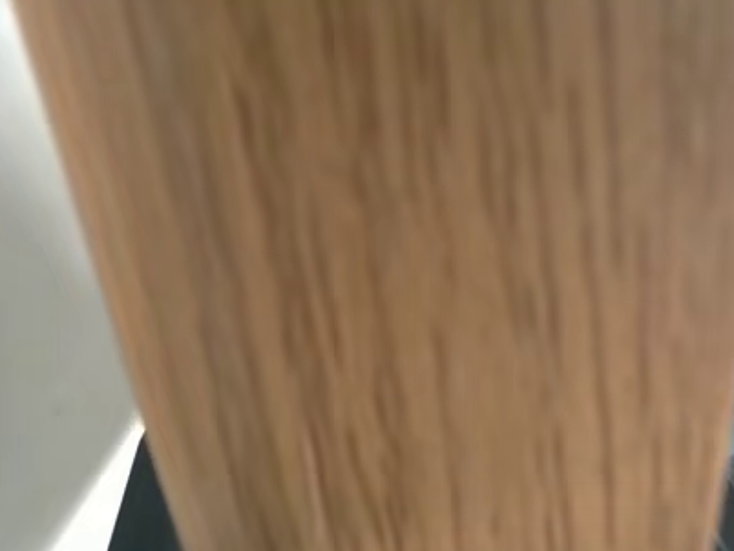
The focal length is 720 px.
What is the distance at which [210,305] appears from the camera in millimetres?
51

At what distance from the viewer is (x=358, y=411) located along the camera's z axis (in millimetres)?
55

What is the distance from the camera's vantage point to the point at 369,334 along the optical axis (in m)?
0.052

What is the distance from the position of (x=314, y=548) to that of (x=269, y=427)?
0.011 m

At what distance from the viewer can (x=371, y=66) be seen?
0.043 m

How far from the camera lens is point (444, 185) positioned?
0.046 meters

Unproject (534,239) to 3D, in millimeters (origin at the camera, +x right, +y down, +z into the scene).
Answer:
(11, -2, 48)

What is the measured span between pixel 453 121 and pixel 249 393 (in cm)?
2.5

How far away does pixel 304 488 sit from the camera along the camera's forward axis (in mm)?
57

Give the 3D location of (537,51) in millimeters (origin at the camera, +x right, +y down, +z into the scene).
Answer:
(10, -13, 42)

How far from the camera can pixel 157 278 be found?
50 mm

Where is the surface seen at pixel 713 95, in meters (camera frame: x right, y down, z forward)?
(0.021, -0.011, 0.044)

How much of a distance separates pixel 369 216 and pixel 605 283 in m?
0.017

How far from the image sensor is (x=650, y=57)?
43 mm

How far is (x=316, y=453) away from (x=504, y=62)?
0.032 meters

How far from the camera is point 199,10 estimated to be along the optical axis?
1.62 inches

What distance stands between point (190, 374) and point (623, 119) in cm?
3.5

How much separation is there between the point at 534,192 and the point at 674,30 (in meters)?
0.013
